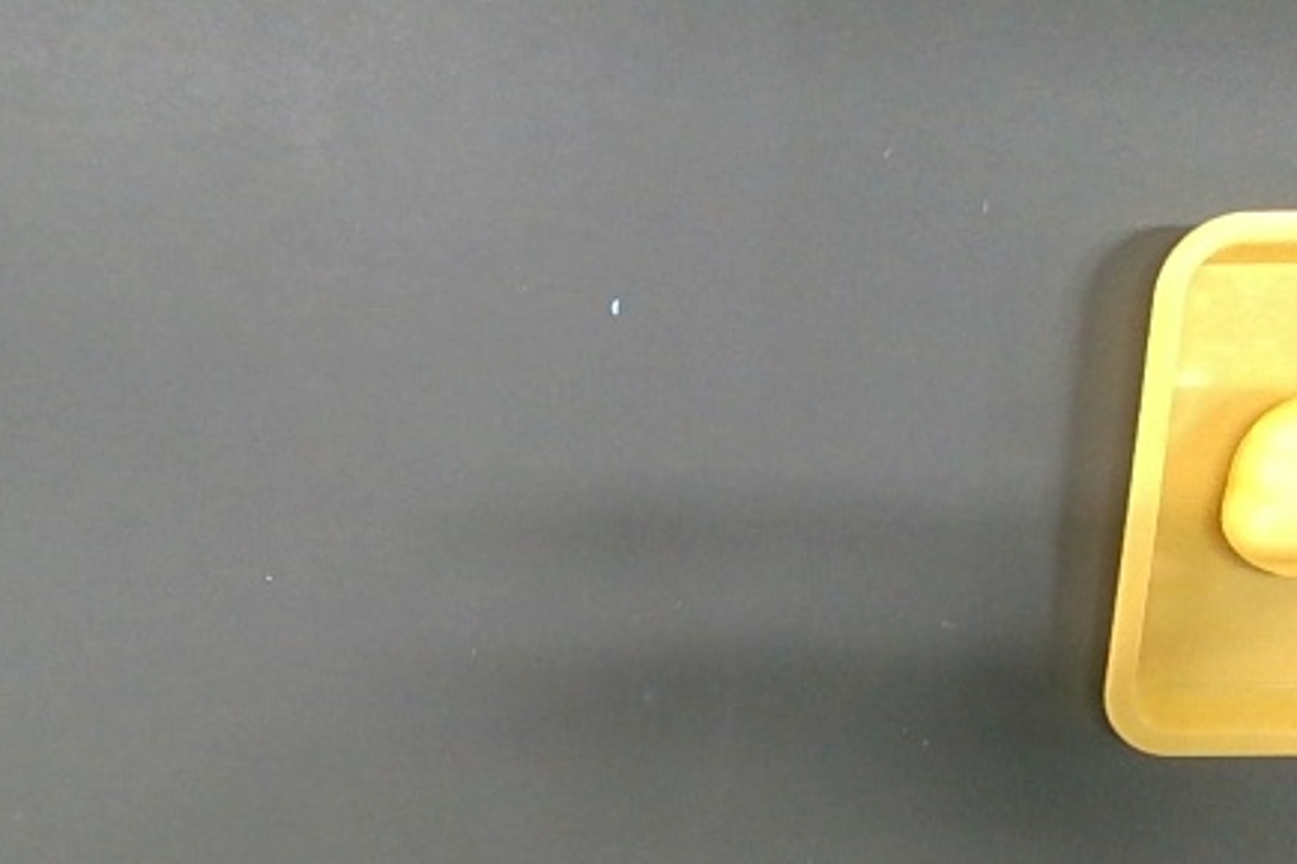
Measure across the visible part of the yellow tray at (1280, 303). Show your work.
Physical span ≈ 26.7 cm
Opposite edges: (1274, 213), (1274, 754)
Span in the image = 754 − 213 = 541 px
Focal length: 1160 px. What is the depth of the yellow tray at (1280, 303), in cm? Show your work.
Depth = focal length × physical span ÷ span in the image = 1160 × 26.7 ÷ 541 = 57.2 cm
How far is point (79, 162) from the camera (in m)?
0.540
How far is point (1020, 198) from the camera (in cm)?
53.6
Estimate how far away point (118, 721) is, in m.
0.612
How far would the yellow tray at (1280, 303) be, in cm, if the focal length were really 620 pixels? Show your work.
Depth = focal length × physical span ÷ span in the image = 620 × 26.7 ÷ 541 = 30.6 cm
